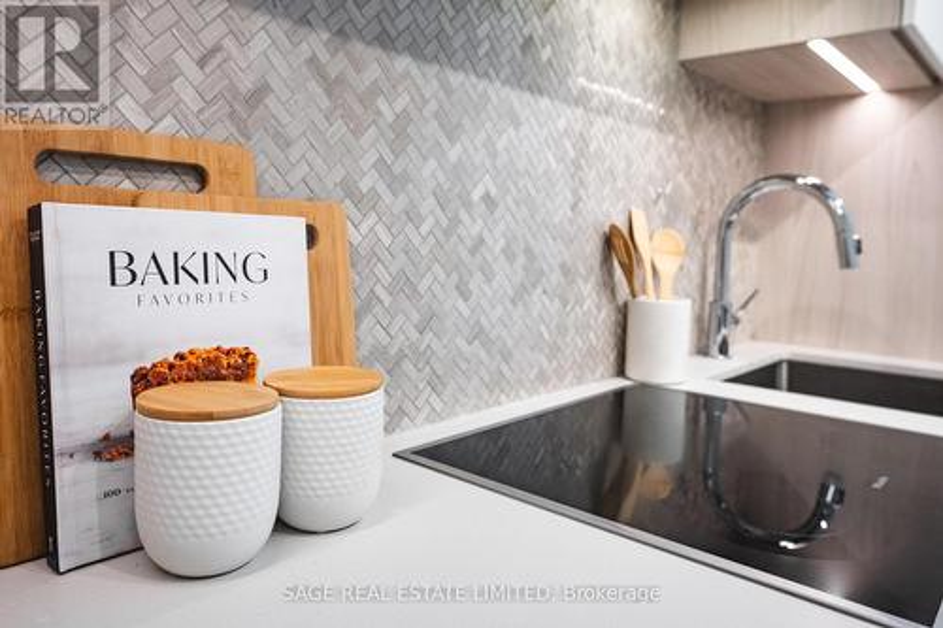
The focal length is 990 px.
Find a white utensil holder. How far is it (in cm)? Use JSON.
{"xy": [657, 340], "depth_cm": 147.0}
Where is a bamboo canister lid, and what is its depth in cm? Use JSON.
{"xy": [206, 400], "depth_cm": 74.3}
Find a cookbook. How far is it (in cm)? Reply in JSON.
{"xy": [146, 340], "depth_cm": 81.2}
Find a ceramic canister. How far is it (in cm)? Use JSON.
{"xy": [206, 474], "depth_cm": 72.1}
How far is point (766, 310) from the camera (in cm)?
202.8
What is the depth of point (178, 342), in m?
0.831
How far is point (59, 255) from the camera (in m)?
0.761
